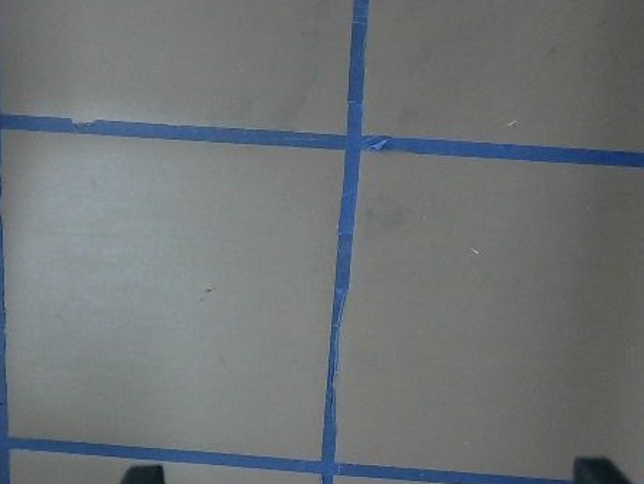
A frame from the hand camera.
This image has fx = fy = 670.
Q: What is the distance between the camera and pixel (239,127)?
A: 445 millimeters
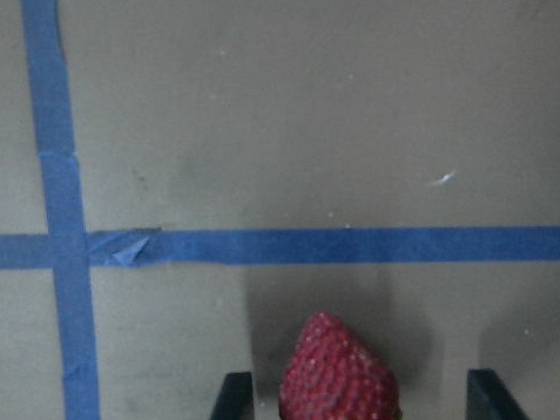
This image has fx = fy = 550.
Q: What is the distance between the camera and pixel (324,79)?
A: 140 millimeters
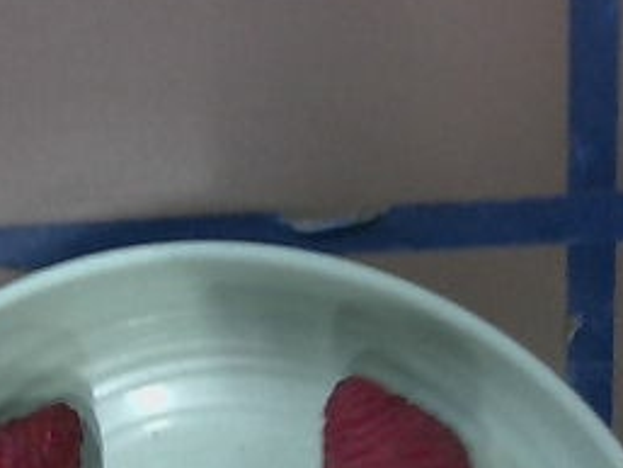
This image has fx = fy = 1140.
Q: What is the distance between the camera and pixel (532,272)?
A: 235 millimeters
